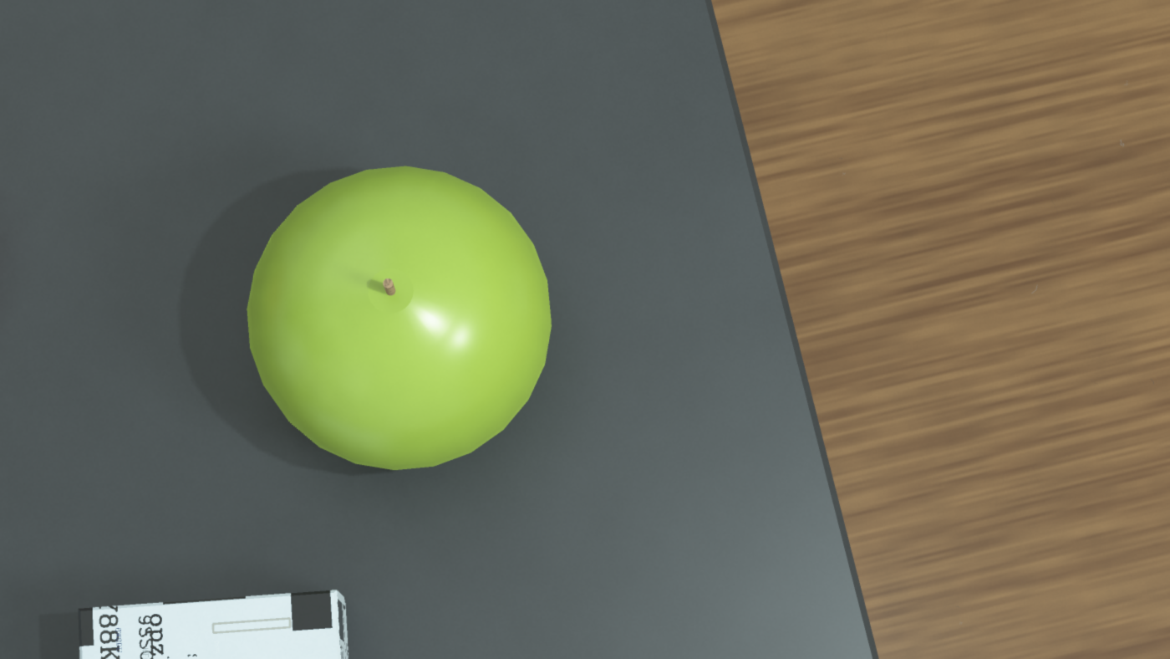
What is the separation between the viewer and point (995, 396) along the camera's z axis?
1.628 meters

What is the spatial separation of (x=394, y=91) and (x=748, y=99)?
2.835 feet

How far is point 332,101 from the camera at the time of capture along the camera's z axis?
81.0cm

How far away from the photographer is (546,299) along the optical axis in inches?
29.66

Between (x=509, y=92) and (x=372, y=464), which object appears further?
(x=509, y=92)

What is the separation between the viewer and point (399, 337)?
723 millimetres

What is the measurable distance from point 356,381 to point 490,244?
5.0 centimetres

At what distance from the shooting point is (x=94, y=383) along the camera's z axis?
2.610 ft

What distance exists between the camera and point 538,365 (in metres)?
0.752

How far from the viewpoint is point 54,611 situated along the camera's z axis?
784 mm

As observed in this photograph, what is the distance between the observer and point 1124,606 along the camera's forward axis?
5.270ft

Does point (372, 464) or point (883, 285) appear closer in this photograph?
point (372, 464)

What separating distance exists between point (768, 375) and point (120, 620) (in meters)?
0.191

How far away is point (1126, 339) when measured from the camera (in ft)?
5.359

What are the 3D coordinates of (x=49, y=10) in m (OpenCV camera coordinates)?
(-0.153, -0.091, 0.815)

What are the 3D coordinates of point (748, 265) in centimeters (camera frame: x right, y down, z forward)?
(4.6, -1.8, 80.1)

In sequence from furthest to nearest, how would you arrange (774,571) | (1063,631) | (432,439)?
(1063,631)
(774,571)
(432,439)

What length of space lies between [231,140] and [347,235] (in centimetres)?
9.2

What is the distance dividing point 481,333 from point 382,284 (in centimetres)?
2.8

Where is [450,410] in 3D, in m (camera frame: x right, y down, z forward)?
(-0.035, 0.021, 0.732)

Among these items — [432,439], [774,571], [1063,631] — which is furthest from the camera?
[1063,631]

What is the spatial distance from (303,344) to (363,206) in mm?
39
